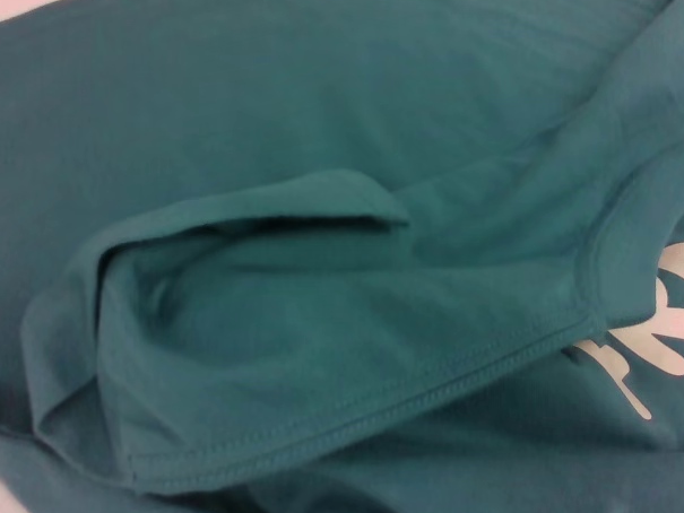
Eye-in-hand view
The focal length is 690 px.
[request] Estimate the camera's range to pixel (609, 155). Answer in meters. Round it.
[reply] 0.34m.
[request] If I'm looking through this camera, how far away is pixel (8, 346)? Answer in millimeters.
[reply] Its depth is about 245mm.
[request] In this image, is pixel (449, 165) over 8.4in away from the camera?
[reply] yes
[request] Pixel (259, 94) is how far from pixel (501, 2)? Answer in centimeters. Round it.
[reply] Around 18cm.
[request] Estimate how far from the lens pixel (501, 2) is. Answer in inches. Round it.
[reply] It's about 17in away.
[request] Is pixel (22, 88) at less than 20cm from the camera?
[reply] no
